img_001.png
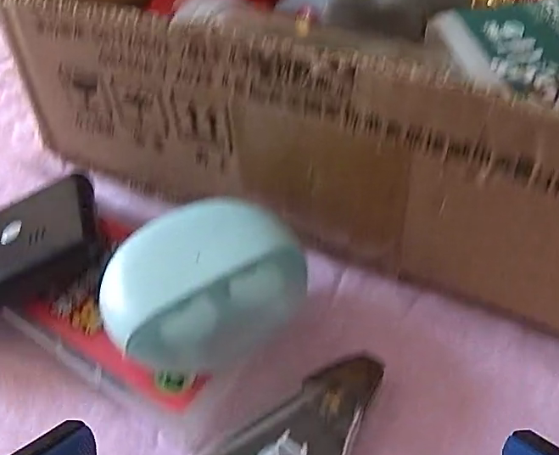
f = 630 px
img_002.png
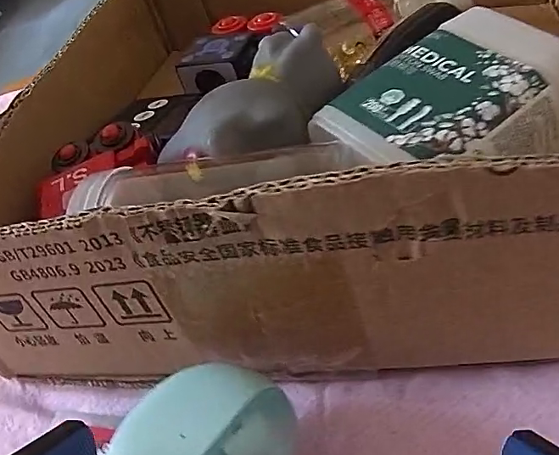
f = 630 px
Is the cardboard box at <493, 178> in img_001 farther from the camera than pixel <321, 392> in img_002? nope
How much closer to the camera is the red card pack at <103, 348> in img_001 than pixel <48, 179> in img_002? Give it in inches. 2.8 inches
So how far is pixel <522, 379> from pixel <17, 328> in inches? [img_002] 6.6 inches
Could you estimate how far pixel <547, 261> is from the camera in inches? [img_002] 5.7 inches
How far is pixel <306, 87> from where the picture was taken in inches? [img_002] 9.4 inches
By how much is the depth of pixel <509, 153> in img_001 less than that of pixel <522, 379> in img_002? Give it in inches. 1.3 inches
